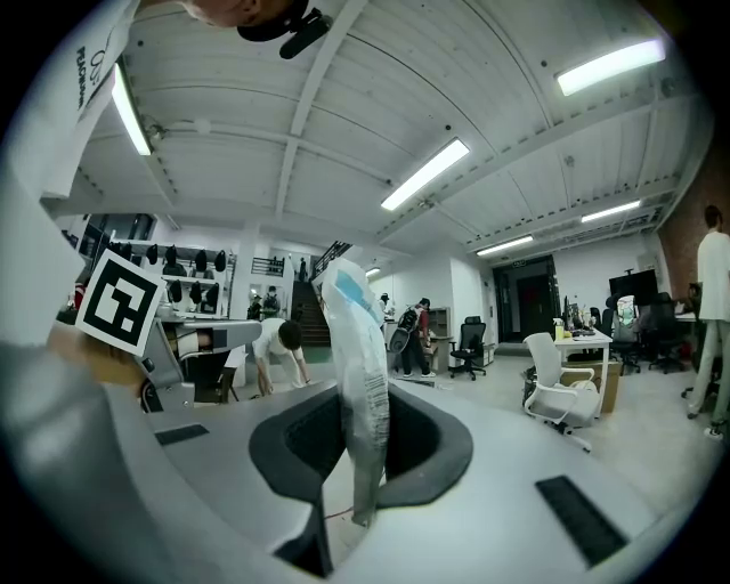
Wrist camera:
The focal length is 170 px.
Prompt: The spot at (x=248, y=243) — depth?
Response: 2.37 metres.

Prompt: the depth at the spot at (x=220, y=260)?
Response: 1.79 metres.

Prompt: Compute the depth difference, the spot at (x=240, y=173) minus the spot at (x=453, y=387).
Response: -0.53 metres.

